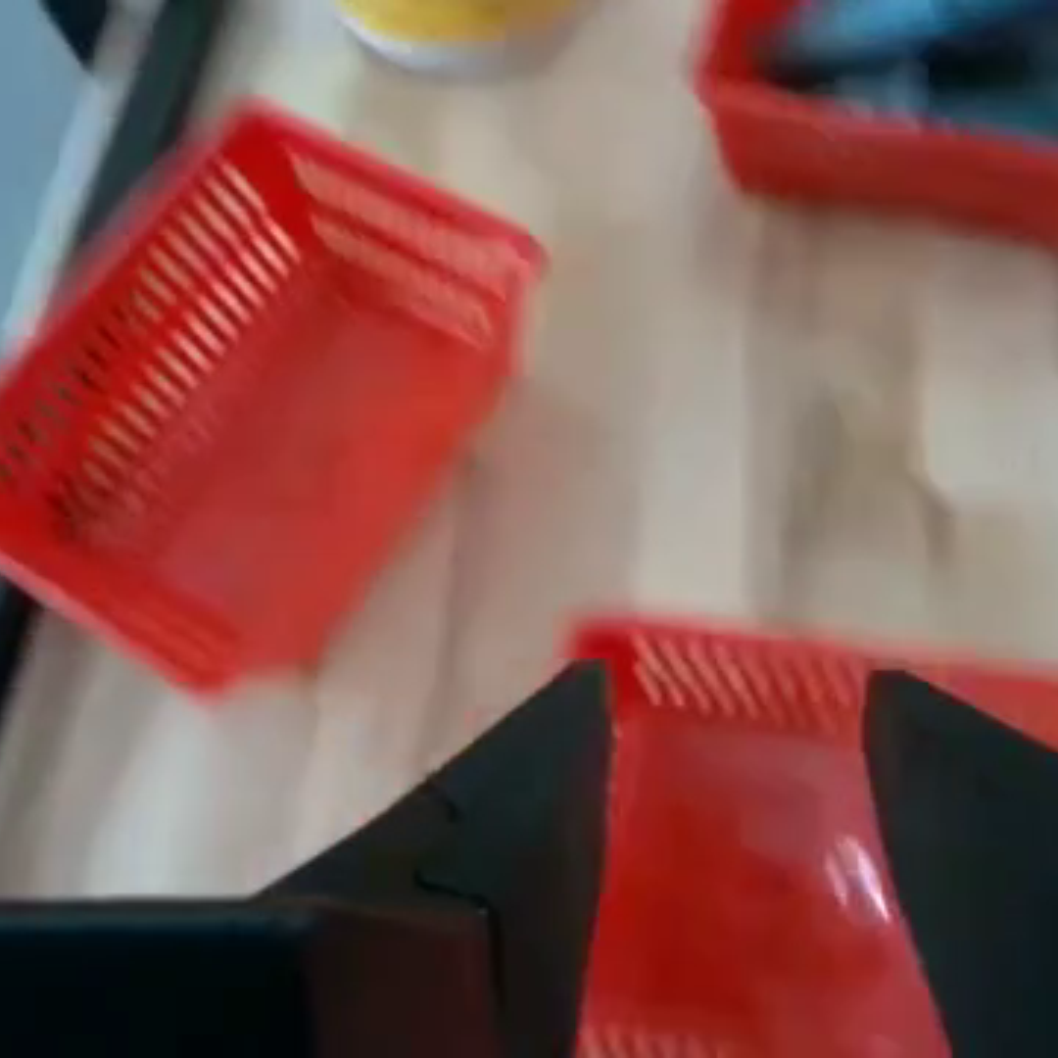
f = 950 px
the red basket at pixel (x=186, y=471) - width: 4.7 inches
